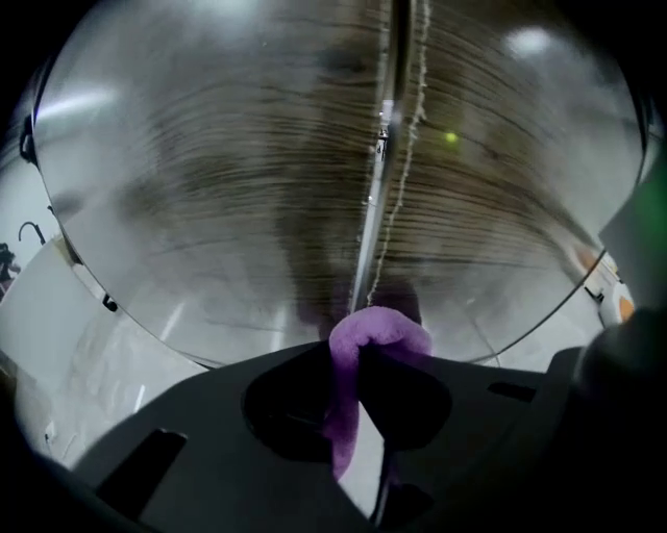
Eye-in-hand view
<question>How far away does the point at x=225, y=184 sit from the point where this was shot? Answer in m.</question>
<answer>Depth: 0.052 metres.</answer>
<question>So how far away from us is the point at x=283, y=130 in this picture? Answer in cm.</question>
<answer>That's 4.8 centimetres.</answer>
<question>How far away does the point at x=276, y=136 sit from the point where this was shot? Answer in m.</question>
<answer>I'd say 0.050 metres.</answer>
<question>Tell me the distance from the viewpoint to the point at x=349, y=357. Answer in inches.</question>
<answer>I'd estimate 3.5 inches.</answer>
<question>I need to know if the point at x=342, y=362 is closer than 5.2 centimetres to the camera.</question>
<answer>no</answer>
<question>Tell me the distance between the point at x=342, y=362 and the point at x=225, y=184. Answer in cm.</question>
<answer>~11.1 centimetres</answer>
